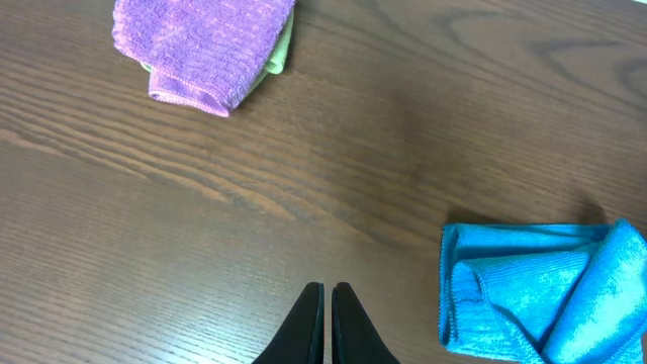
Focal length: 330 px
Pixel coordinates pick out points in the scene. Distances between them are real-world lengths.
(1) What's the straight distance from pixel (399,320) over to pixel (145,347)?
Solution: 208mm
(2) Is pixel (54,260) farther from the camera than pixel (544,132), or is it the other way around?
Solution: pixel (544,132)
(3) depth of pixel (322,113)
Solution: 320mm
